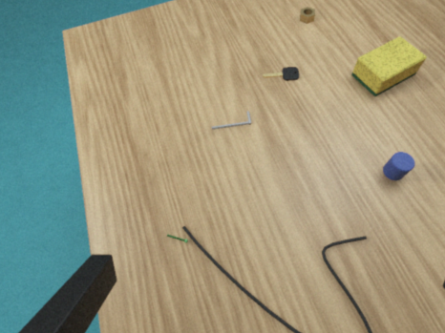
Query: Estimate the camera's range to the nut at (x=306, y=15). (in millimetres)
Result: 496 millimetres.
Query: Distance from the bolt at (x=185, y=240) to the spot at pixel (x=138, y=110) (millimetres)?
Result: Roughly 230 millimetres in a straight line.
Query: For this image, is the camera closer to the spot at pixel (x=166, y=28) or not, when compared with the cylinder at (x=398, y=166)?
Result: no
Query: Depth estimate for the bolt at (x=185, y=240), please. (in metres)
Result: Close to 0.343 metres.
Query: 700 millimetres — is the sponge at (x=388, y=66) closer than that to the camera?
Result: yes
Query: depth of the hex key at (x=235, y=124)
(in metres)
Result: Roughly 0.415 metres.
